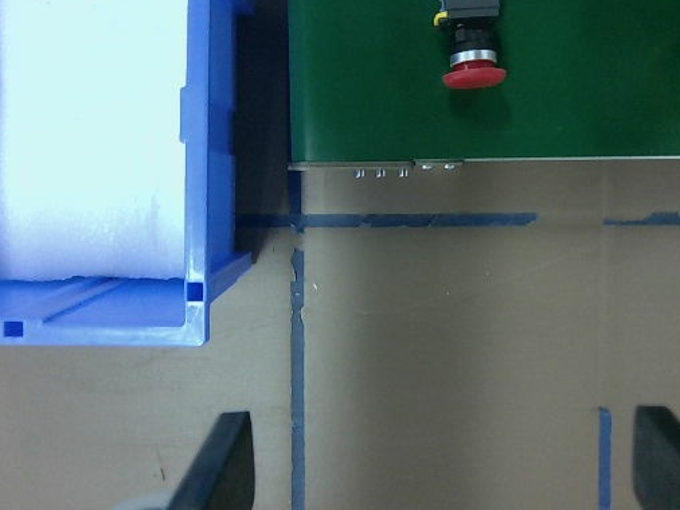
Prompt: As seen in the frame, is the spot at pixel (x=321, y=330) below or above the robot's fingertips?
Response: The spot at pixel (x=321, y=330) appears above the robot's fingertips in the frame.

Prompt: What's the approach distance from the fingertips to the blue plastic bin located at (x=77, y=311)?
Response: Approximately 190 millimeters.

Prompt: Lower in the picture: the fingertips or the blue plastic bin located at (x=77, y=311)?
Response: In the picture, the fingertips appear lower than the blue plastic bin located at (x=77, y=311).

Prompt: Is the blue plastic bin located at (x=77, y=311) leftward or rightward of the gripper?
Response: Pretty sure it's left.

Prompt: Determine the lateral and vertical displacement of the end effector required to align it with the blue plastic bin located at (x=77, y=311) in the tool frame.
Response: It's 191 millimeters to the left and 27 millimeters down.

